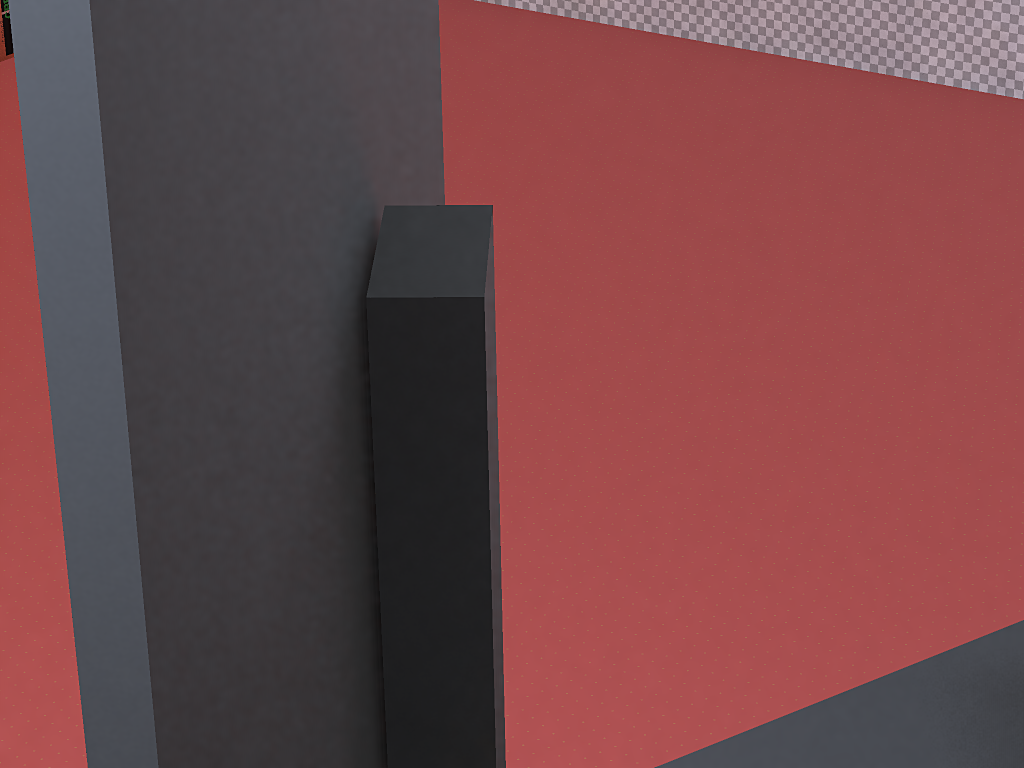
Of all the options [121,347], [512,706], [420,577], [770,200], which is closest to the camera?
[121,347]

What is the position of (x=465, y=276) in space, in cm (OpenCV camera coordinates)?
(-1.0, -2.3, 55.2)

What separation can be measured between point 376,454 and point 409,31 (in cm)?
18.0

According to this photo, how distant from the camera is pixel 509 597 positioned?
8.040 ft

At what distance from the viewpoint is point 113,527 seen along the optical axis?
0.906 feet

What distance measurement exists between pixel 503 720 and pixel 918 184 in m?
2.891

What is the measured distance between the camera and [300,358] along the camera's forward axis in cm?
43.2

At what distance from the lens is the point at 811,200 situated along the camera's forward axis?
3409 millimetres

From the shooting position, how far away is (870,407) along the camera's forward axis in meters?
2.821

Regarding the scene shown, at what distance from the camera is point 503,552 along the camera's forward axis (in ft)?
8.309

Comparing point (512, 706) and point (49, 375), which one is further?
point (512, 706)

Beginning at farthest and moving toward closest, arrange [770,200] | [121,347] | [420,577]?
[770,200]
[420,577]
[121,347]

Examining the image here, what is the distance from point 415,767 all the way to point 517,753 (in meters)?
1.628

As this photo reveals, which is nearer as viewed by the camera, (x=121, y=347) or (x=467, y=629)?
(x=121, y=347)

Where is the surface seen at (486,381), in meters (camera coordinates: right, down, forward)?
(-0.005, -0.001, 0.550)

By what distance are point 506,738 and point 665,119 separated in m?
1.665

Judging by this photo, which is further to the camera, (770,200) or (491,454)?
(770,200)

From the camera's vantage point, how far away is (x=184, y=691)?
1.008 feet

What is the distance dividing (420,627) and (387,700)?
2.1 cm

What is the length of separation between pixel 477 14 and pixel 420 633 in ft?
12.169

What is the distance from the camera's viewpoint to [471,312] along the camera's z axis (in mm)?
543

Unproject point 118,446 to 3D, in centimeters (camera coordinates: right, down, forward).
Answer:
(-4.2, 0.7, 27.2)

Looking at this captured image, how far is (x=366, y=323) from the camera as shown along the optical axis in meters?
0.560
